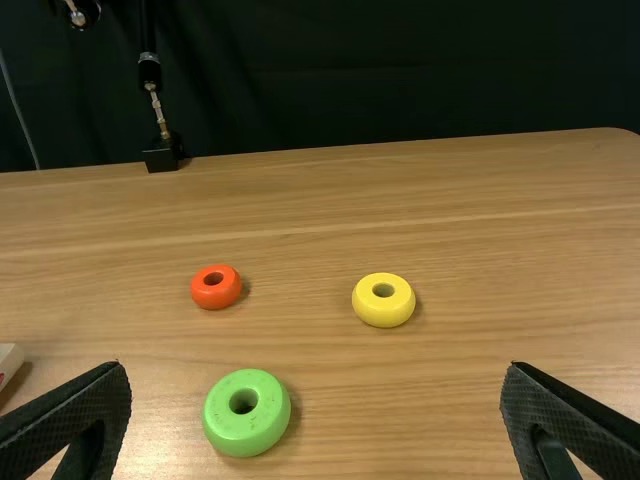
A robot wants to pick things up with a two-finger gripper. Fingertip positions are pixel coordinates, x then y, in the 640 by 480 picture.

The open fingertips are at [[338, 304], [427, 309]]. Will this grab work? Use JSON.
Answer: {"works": true}

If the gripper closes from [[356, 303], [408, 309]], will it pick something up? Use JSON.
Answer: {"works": false, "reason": "too_narrow"}

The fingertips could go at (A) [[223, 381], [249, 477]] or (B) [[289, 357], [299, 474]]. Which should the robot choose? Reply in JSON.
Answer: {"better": "A", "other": "slips"}

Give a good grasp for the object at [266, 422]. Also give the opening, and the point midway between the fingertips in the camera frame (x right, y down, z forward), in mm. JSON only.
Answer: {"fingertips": [[189, 443], [305, 394]], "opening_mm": 75, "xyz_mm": [-40, 110, 240]}

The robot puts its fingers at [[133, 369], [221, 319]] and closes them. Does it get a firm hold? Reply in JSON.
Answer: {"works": false, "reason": "misses"}

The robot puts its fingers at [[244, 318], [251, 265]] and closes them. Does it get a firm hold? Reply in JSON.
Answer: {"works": false, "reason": "slips"}

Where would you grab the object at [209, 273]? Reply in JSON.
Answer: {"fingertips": [[181, 304], [254, 282]]}

